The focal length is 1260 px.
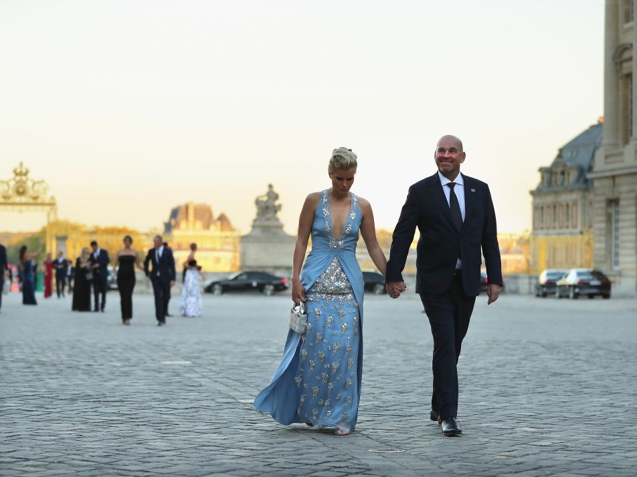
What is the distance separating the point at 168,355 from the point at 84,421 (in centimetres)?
607

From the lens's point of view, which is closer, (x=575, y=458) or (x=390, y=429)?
(x=575, y=458)

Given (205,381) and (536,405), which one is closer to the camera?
(536,405)

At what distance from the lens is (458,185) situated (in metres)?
8.07

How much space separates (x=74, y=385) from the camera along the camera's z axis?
34.9 ft

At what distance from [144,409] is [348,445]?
218cm

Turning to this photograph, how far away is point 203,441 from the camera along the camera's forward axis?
24.4 feet

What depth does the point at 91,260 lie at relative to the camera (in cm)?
2883

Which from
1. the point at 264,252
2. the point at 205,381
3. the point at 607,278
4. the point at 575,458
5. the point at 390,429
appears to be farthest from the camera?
the point at 264,252

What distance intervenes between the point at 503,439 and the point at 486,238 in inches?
52.2

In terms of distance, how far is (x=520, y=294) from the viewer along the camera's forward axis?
54651mm

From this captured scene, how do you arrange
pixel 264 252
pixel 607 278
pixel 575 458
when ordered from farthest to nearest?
pixel 264 252, pixel 607 278, pixel 575 458

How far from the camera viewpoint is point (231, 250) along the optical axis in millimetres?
57048

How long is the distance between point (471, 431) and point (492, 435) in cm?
22

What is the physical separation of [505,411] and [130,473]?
3493 mm

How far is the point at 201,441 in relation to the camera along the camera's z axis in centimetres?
743

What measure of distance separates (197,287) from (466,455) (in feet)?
67.5

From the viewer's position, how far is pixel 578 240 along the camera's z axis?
2175 inches

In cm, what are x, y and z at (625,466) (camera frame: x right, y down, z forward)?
(159, 118, 652)

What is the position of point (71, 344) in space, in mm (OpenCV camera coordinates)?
(-3165, 1361, 16232)

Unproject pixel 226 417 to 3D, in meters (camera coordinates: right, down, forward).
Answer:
(-0.62, 1.22, 8.56)

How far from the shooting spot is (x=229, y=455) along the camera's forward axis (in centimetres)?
690

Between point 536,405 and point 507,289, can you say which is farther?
point 507,289
